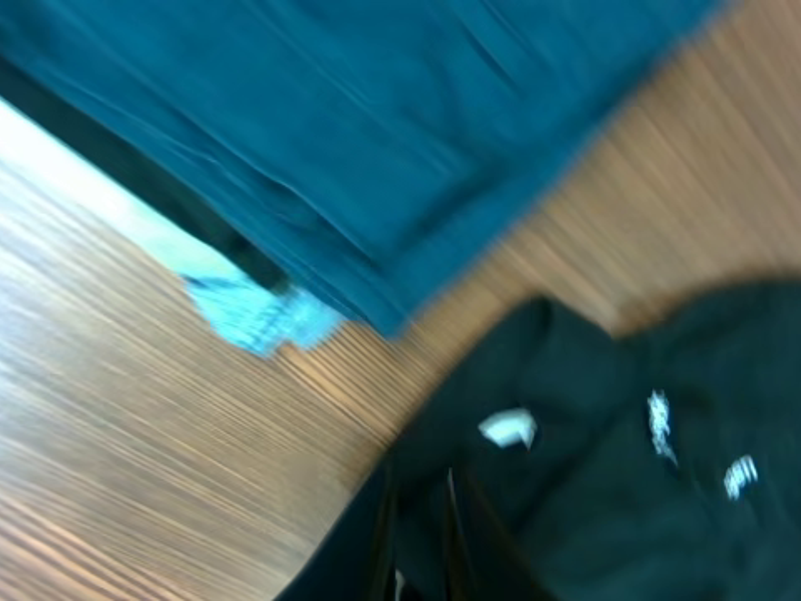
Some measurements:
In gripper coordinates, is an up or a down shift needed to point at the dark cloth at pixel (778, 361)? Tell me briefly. It's down in the gripper's frame.
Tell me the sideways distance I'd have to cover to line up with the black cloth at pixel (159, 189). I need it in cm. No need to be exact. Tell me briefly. Close to 10 cm to the left.
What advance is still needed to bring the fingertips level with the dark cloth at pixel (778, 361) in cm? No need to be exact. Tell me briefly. Around 24 cm to go.
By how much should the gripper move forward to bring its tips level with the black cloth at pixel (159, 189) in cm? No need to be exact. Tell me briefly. Estimated 13 cm.
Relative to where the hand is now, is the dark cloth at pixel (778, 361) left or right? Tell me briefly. Confirmed: right.
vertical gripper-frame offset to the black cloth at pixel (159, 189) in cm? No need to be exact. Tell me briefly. Move 2 cm up.
